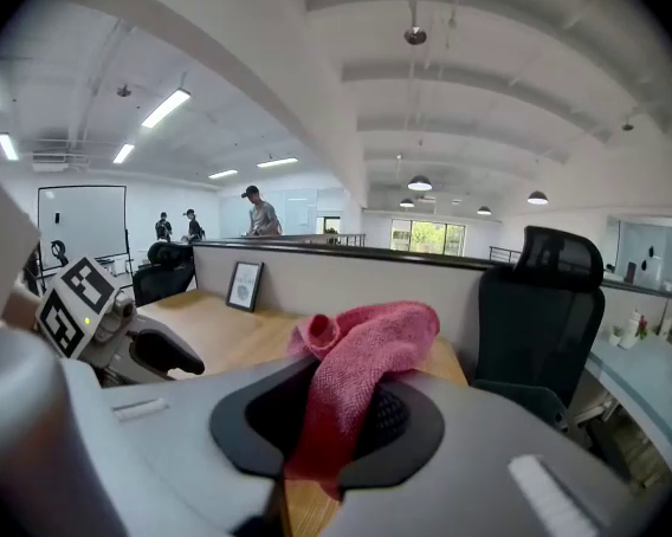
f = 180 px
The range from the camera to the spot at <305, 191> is 523.7 centimetres.
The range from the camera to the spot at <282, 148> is 437.7 centimetres.
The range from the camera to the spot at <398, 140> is 379.1 centimetres.
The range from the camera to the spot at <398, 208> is 597.9 centimetres.
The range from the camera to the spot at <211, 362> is 37.3 centimetres.
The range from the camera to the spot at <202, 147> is 386.0 centimetres.
